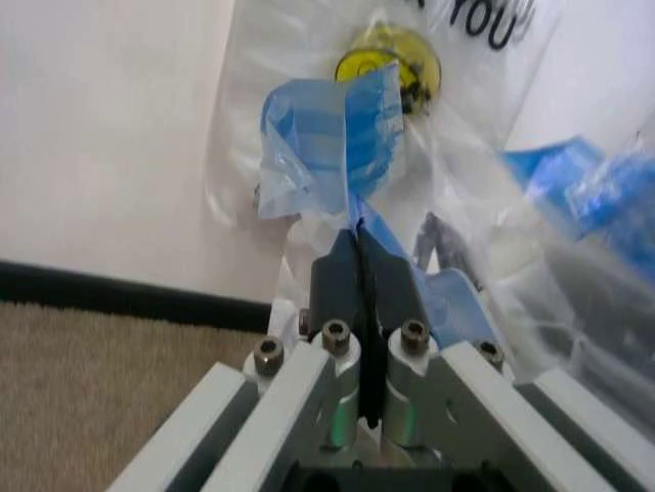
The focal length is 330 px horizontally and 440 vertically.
Measure how far pixel (241, 214) and pixel (260, 43) are from each other. Report lengths in inches. Answer: 5.6 inches or so.
Camera-to-pixel (336, 404) range (inches)? Answer: The camera is 3.4 inches from pixel (336, 404).
So how far away from us is pixel (81, 229) in this picture (inches)? Answer: Its depth is about 15.8 inches.
Estimate how far from the lens pixel (350, 284) is. Report lengths in inches. Answer: Pixel (350, 284) sits about 4.3 inches away.
Estimate how far from the lens pixel (241, 214) is. Report lengths in inches. Answer: About 15.3 inches.
which is nearer, pixel (623, 25) or pixel (260, 43) Answer: Pixel (260, 43) is closer.
Pixel (350, 284) and pixel (81, 229): distance (inches)? Answer: I get 16.7 inches.
If I'm looking through this camera, how far away is pixel (174, 230) (inches)? Answer: Somewhere near 17.0 inches.
